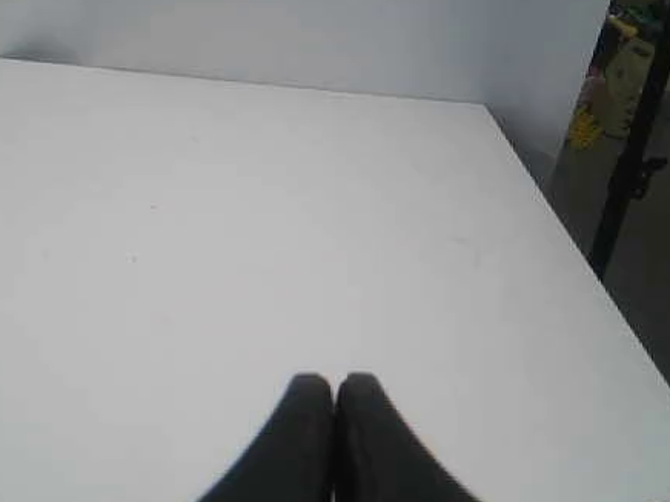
Could you estimate how far the black stand pole at [646, 120] is from the camera? I need it in cm. 79.7 cm
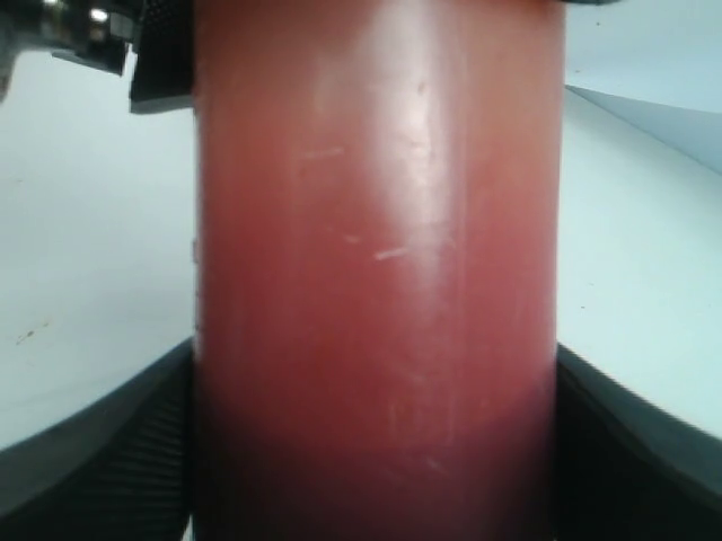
Could you estimate how far the bottle at [378, 259] is from the camera? I need it in cm. 8.3 cm
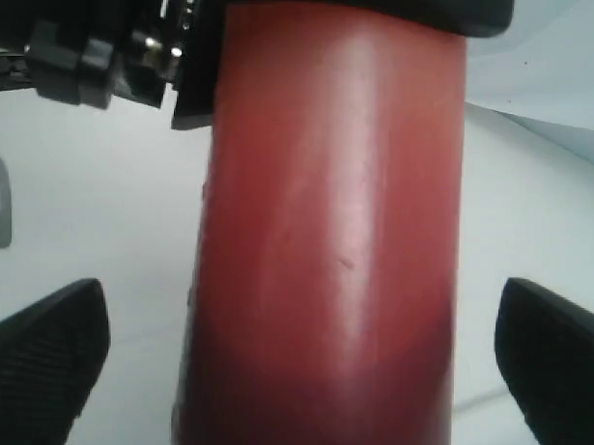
Could you estimate how far the surface at [547, 292] is from the camera? I need it in cm. 11.1 cm
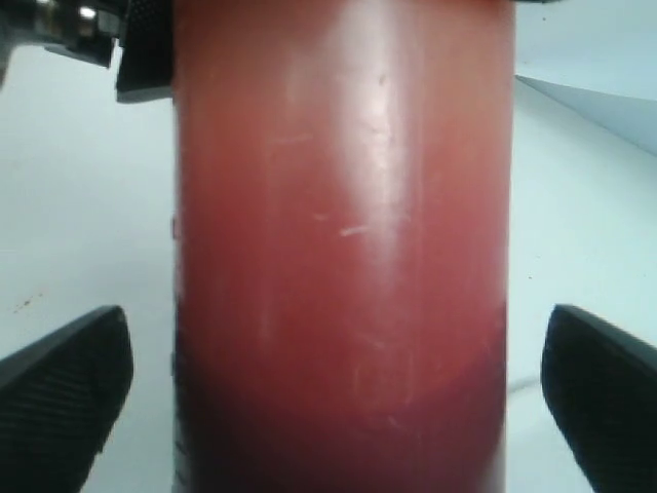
Could you estimate how far the bottle at [344, 236] is from the camera? I need it in cm. 8.0 cm
